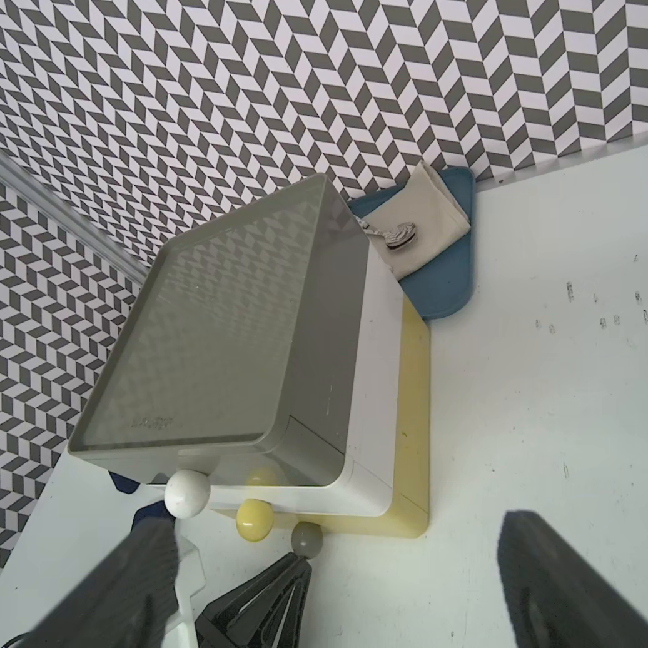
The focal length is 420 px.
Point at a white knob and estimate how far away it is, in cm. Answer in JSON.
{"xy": [189, 487], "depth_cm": 26.2}
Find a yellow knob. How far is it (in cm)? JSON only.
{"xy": [256, 513], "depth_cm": 30.8}
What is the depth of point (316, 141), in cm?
56.4
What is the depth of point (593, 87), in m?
0.429
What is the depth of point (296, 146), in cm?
57.6
